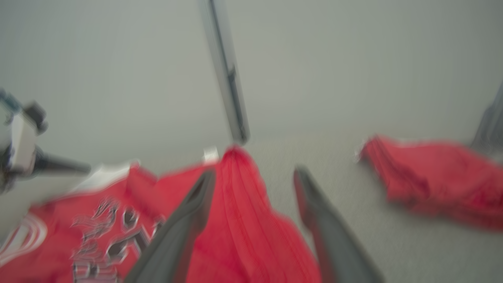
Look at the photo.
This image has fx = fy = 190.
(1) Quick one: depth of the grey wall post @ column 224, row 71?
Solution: 627 mm
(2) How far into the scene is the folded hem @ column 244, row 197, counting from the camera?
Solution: 251 mm
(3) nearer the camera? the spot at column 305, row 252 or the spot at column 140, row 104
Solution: the spot at column 305, row 252
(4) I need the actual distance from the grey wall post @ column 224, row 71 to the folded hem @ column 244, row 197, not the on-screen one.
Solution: 504 mm
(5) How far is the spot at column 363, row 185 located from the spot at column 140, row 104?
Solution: 693 mm
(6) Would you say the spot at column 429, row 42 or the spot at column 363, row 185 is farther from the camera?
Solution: the spot at column 429, row 42
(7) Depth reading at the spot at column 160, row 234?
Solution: 66 mm
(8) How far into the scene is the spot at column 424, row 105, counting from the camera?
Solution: 687 mm
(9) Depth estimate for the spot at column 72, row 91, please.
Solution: 619 mm
